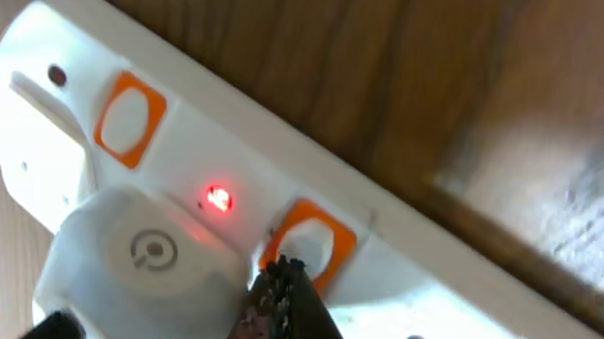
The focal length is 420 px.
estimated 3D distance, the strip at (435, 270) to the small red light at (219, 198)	1.9 in.
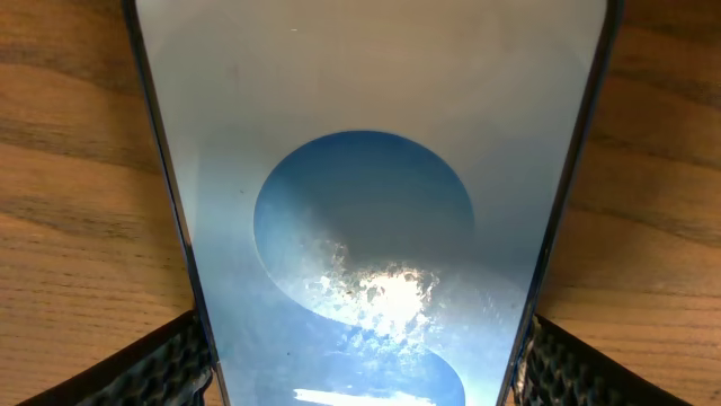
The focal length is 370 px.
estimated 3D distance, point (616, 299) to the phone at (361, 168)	2.8 in.
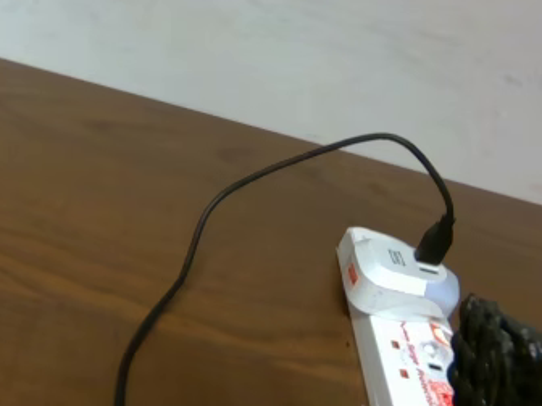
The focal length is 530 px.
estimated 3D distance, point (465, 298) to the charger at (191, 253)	8.6 in.
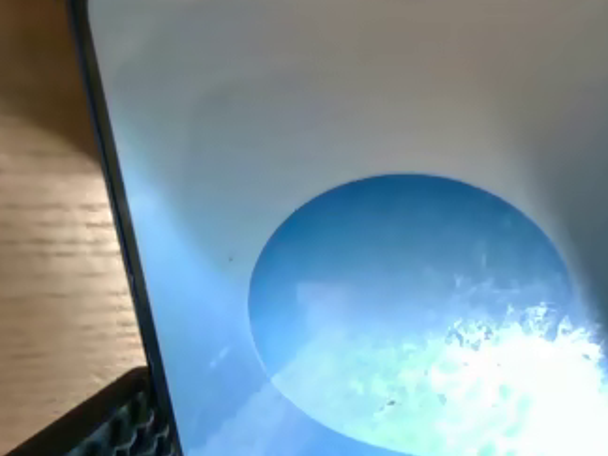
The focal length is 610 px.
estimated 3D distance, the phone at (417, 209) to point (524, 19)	1.0 in.
